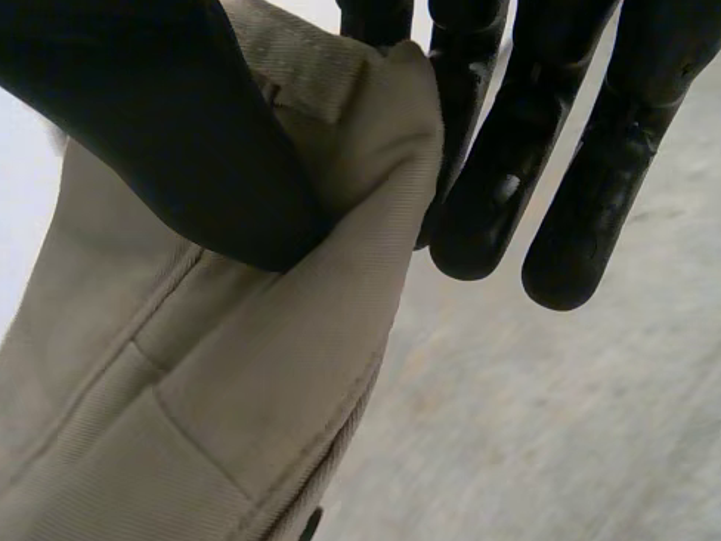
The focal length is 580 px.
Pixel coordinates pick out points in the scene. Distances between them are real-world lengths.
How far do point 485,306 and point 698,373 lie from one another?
274 mm

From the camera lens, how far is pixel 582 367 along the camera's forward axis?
692 mm

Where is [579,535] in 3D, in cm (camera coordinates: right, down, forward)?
(23.4, 28.2, 59.7)

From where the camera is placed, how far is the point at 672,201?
747 mm

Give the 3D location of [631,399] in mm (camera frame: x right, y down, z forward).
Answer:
(309, 148, 645)

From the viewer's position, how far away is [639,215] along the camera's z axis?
760 mm

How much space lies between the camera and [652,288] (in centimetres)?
70.1

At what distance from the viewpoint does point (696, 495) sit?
22.29 inches

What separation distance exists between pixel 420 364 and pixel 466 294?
119 mm

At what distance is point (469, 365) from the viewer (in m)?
0.764

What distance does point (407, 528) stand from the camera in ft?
2.259

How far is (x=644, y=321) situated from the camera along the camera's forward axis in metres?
0.684

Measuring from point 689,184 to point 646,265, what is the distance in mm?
133

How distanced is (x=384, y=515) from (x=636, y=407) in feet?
1.071

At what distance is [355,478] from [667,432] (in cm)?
38.2

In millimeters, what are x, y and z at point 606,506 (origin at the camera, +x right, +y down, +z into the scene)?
(263, 252, 599)

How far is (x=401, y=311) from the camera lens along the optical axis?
0.861m

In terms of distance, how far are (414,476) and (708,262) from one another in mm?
445
